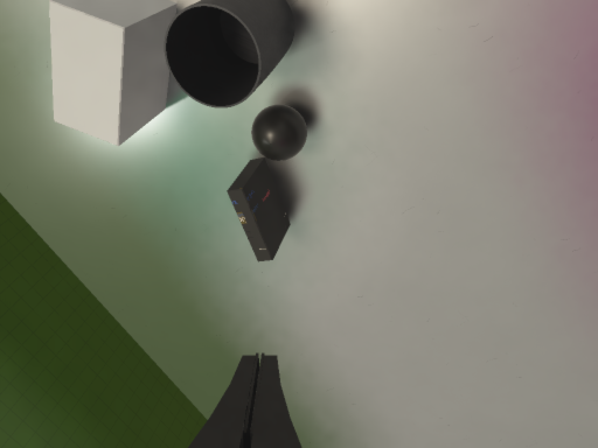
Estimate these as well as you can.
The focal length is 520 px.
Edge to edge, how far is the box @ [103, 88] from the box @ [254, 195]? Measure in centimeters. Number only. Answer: 8
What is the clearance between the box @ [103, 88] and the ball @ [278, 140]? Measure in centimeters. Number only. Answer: 8
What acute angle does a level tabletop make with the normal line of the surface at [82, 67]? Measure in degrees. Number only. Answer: 90
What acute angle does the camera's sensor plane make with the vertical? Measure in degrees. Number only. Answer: 52
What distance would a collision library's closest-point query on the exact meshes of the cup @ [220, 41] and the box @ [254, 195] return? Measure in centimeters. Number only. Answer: 8
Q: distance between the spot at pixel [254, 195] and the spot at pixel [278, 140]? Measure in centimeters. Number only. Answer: 5
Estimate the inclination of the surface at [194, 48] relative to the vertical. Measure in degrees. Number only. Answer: 1
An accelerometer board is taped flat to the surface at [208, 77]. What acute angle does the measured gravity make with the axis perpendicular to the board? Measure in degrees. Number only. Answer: 89
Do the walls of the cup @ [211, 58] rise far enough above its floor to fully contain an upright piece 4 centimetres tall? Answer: yep
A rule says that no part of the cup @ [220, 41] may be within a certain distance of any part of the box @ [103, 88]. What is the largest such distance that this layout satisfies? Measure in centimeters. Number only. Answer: 3
